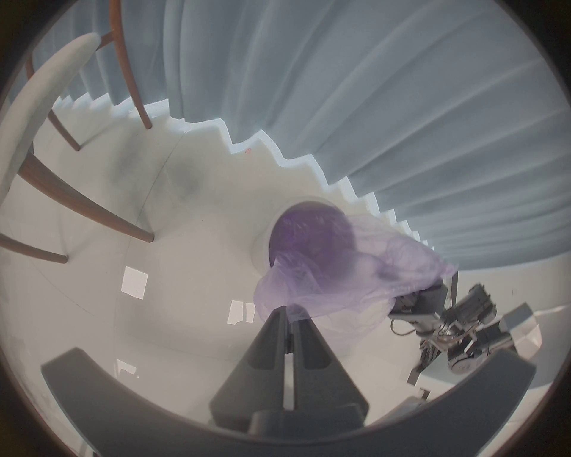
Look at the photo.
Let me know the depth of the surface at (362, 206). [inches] 28.9 inches
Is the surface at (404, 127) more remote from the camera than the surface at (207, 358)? No
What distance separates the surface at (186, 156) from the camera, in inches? 17.2 inches
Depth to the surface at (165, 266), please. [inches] 14.6 inches
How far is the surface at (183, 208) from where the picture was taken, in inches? 16.5 inches
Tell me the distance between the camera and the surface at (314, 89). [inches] 12.3 inches
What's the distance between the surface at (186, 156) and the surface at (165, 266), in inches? 14.3 inches
